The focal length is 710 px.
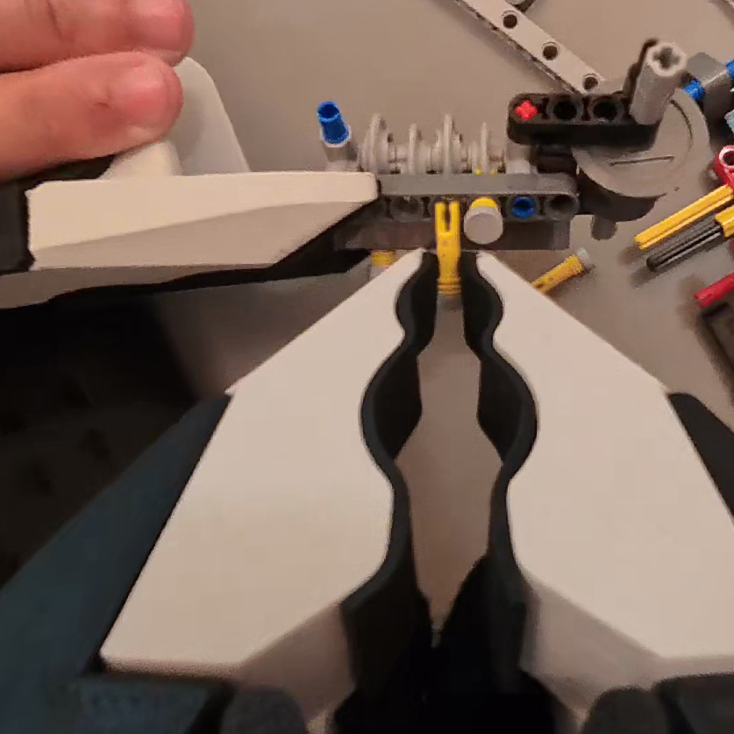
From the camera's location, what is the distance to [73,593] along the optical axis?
0.075m

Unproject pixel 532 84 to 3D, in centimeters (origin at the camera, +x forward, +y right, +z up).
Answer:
(21.5, 5.4, 9.1)

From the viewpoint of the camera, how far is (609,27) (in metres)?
0.208

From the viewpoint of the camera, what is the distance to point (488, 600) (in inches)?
8.90

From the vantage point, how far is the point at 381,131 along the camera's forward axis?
0.156 m

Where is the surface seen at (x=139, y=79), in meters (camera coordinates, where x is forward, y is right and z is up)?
(0.139, -0.042, 0.056)

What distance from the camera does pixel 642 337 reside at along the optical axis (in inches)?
8.28

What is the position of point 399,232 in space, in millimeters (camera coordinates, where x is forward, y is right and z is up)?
(162, 9, 32)

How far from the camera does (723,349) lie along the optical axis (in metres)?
0.198

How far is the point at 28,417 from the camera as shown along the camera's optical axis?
0.801 ft

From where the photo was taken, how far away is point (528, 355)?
100 millimetres

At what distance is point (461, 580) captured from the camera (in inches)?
9.03
